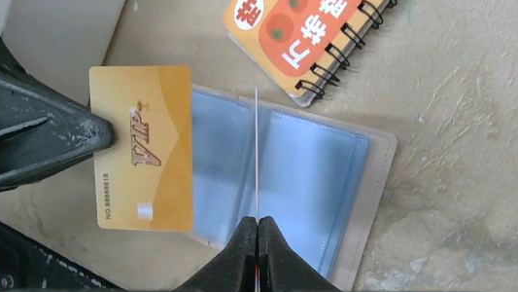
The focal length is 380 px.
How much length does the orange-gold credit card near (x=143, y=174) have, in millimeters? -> It measures roughly 82 mm.
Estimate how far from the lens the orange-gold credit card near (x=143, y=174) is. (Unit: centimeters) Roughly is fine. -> About 19 cm from the camera.
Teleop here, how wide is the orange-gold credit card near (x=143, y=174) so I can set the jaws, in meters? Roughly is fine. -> Approximately 0.04 m.
